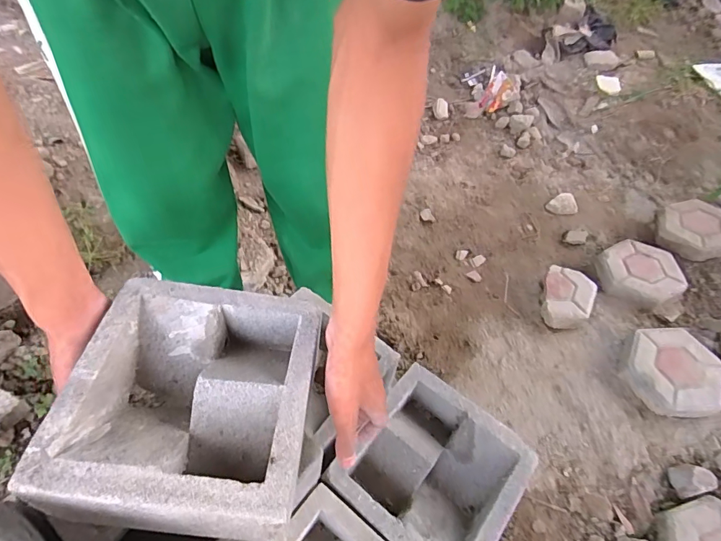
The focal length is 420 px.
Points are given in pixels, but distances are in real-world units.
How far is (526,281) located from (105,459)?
109.7 centimetres

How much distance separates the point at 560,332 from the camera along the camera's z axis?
1.056 metres

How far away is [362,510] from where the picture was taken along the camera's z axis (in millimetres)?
479

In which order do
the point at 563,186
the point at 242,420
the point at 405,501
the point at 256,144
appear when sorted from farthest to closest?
the point at 563,186 > the point at 256,144 > the point at 405,501 > the point at 242,420

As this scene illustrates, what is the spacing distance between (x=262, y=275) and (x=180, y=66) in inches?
25.69

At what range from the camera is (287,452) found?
0.331 meters

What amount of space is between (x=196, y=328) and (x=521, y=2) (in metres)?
1.791

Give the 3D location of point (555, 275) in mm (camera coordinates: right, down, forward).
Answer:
(515, 13, 1123)

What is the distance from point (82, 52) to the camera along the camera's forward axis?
1.491 ft

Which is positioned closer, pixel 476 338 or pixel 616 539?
pixel 616 539

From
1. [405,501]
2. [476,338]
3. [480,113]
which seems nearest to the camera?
[405,501]

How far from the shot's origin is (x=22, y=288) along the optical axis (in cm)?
34.9

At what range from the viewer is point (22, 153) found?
325 millimetres

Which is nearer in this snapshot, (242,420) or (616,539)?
(242,420)

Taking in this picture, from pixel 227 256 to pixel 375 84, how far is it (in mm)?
478

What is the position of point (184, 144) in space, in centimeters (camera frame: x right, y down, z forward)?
(-22.8, -16.4, 54.9)

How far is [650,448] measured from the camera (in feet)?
2.923

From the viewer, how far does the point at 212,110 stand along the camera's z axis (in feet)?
1.832

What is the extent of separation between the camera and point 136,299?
408mm

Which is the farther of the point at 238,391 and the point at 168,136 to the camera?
the point at 168,136

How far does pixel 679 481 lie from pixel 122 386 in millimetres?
1037

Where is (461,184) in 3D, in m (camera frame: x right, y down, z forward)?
(0.326, -0.278, 1.376)

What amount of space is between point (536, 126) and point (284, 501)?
154.7 centimetres
